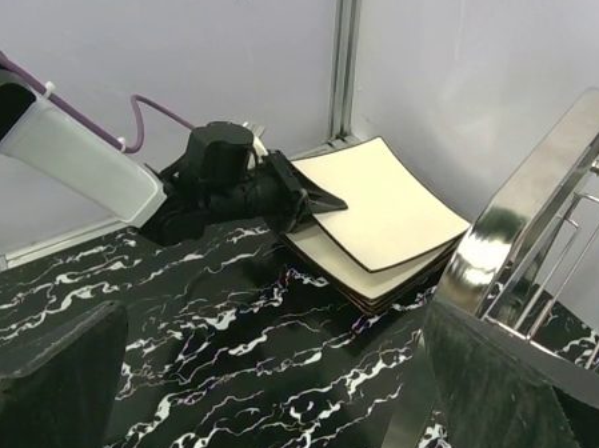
1. How much distance separates the camera from the point at (190, 207) in cm?
57.5 cm.
2. Can you measure the point at (259, 403) to the point at (563, 172) in cm?
45.6 cm.
3. Kindly provide the distance between the point at (72, 294) and the point at (576, 2). (Unit: cm)
70.3 cm.
4. What distance separates the point at (72, 294) from the camera in cm?
70.9 cm.
5. For this image, is the camera closer to the point at (259, 403) or not, when compared with the point at (31, 102)? Reply YES or NO.
NO.
6. hey which is further back, the point at (576, 2) or the point at (66, 210)
The point at (66, 210).
7. How far away from the viewer does the point at (563, 172) sit in cm?
24.6 cm.
